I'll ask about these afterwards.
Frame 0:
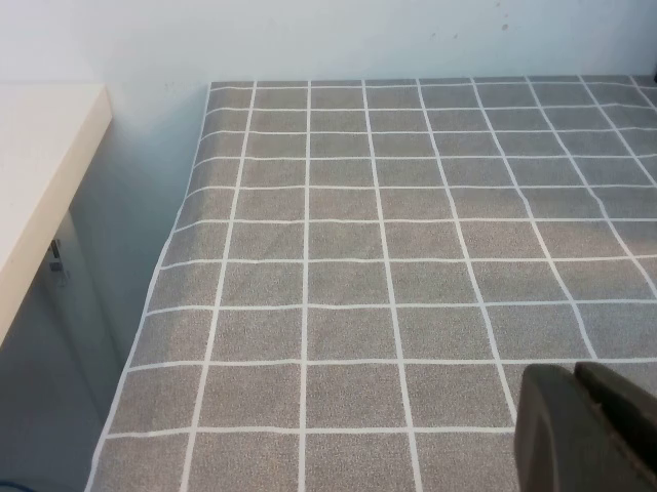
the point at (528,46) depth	562 mm
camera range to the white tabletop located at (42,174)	466 mm
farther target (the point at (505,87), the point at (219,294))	the point at (505,87)
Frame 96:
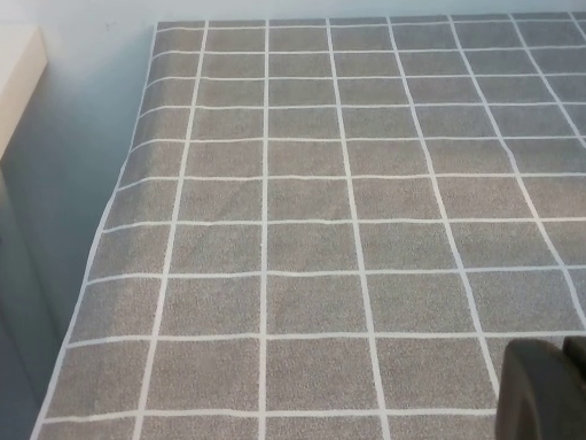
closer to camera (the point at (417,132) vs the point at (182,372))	the point at (182,372)
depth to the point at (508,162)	418 mm
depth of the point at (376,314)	327 mm
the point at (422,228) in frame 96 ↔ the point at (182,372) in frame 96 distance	151 mm
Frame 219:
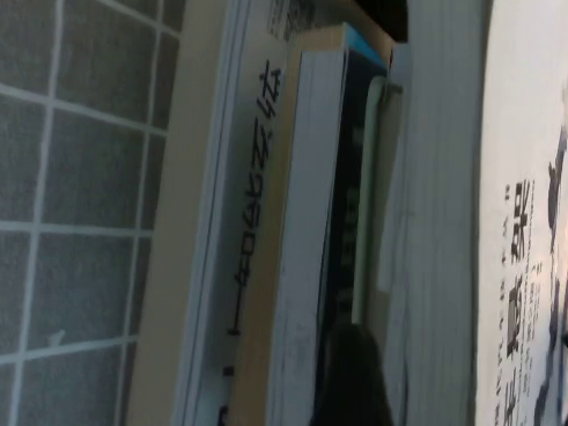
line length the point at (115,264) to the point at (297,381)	80 mm
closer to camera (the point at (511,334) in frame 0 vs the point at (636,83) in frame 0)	the point at (511,334) in frame 0
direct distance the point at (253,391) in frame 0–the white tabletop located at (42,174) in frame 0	272 mm
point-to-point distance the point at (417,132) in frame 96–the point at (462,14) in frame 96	186 mm
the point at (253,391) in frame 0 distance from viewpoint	304 mm
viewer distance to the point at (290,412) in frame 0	294 mm
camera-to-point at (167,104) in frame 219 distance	268 mm
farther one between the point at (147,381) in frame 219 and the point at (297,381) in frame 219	the point at (147,381) in frame 219
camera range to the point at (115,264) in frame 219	246 mm
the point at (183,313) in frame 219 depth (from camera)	253 mm
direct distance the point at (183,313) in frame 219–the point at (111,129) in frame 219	71 mm
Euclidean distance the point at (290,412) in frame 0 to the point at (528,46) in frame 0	425 mm
